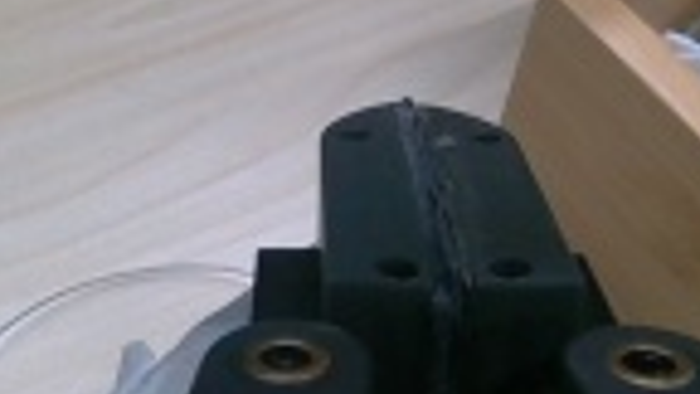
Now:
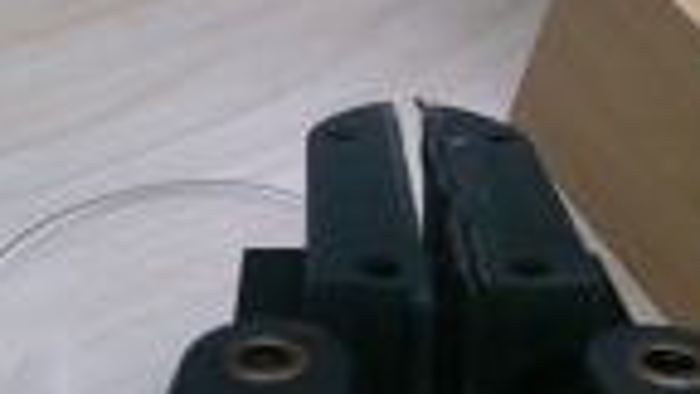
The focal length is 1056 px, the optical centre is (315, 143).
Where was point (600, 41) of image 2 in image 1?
[565, 102]
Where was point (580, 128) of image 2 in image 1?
[551, 184]
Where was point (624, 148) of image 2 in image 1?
[592, 203]
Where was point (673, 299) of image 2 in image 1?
hidden
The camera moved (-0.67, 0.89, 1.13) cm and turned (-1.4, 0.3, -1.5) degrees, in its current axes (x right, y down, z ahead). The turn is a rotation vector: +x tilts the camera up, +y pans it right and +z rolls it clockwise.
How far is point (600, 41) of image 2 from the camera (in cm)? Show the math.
In image 1: (565, 102)
Lens distortion: small
With the camera's turn undone = (565, 102) rotated by (1.4, -0.3, 1.5) degrees = (561, 83)
Shift in y = 83 - 41 = 42 px
Pixels from centre = 83 - 143 = -60 px
Depth = (focal length × move down - pixels from centre × move ahead) / shift = (1056 × 0.89 - (-60) × 1.13) / 42 = (939.84 - (-67.8)) / 42 = 1007.64 / 42 = 24.0 cm
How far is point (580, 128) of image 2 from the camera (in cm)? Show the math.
In image 1: (551, 184)
Lens distortion: small
With the camera's turn undone = (551, 184) rotated by (1.4, -0.3, 1.5) degrees = (544, 164)
Shift in x = 544 - 580 = -36 px
Pixels from centre = 544 - 315 = 229 px
Depth = (focal length × move right - pixels from centre × move ahead) / shift = (1056 × (-0.67) - 229 × 1.13) / (-36) = (-707.52 - 258.77) / (-36) = -966.29 / (-36) = 26.8 cm
